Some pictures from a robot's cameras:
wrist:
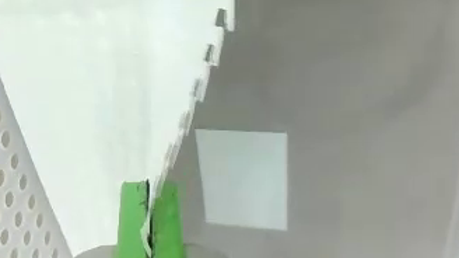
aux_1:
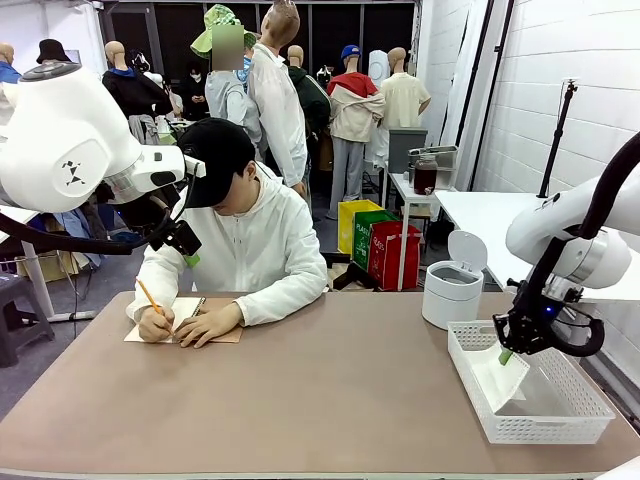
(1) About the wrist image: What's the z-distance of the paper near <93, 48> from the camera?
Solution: 19.0 cm
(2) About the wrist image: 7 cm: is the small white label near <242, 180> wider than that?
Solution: No
